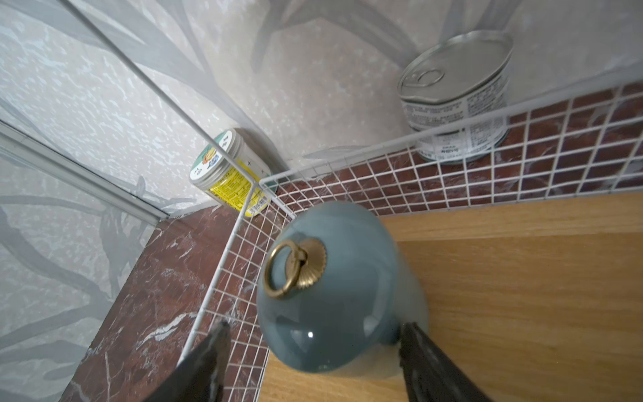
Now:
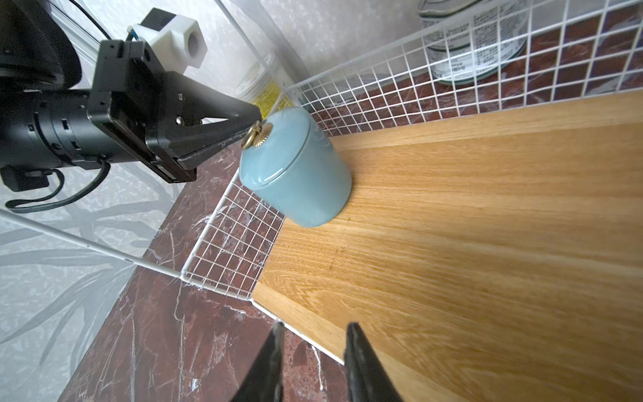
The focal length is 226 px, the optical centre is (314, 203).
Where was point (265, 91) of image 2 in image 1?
[227, 174]
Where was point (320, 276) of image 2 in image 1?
out of view
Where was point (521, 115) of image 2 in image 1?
[548, 211]
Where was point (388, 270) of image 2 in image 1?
out of view
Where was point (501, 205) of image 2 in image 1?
[580, 345]
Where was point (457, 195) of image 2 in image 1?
[509, 323]
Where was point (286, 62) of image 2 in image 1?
[249, 138]
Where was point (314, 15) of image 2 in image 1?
[279, 94]
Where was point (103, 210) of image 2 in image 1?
[2, 339]
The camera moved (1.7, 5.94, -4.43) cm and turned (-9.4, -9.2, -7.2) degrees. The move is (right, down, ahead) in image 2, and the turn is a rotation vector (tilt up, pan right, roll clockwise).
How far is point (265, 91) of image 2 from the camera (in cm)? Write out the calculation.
Same point in image 1: (227, 174)
Lens distortion: small, but non-square pixels can throw off triangulation
Depth by eye ≈ 31.6 cm
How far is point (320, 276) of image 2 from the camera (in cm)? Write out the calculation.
Same point in image 1: out of view, so can't triangulate
Depth by eye ≈ 19.1 cm
